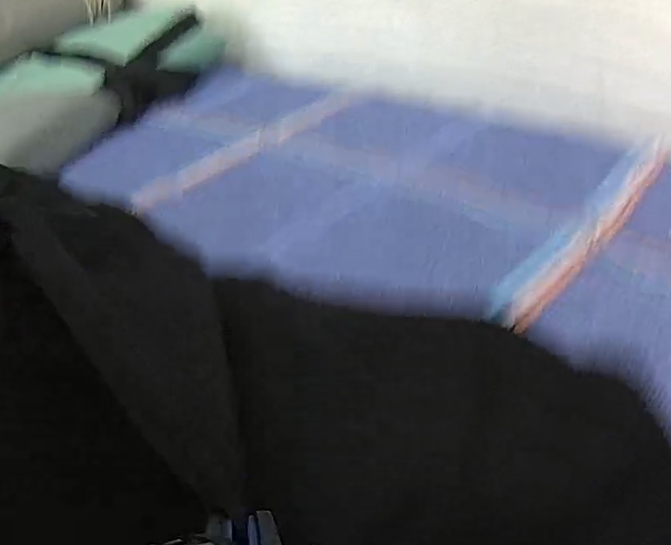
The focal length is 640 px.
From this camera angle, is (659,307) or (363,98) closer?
(659,307)

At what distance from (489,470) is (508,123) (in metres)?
0.343

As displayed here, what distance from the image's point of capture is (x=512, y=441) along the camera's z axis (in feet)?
0.720

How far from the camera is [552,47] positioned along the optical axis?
1.618 ft

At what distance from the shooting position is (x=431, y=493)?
0.201 m

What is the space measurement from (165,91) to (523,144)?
1.393 ft

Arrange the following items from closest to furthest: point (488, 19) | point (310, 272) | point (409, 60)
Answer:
point (310, 272) < point (488, 19) < point (409, 60)

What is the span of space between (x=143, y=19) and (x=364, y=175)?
47.2 cm

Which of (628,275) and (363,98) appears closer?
(628,275)

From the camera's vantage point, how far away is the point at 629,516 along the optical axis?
18.2 cm

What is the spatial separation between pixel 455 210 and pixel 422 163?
0.071 m

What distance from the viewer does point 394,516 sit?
19.6cm

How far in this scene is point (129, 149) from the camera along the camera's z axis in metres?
0.605

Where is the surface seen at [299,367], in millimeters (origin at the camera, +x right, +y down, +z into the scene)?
(-14, 38, 257)

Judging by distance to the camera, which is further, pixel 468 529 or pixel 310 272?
pixel 310 272

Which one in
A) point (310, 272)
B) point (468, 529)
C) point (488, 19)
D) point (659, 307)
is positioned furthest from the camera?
point (488, 19)

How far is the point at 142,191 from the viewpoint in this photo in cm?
50.6

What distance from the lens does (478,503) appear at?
19.5cm

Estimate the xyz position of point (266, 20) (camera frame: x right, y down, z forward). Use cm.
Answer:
(-7.3, -30.6, 72.9)

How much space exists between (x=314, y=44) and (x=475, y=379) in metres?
0.542

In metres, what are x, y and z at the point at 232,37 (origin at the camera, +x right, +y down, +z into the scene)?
(-0.125, -0.311, 0.793)

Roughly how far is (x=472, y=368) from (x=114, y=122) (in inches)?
21.01

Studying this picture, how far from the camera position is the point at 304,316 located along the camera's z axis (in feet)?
0.939
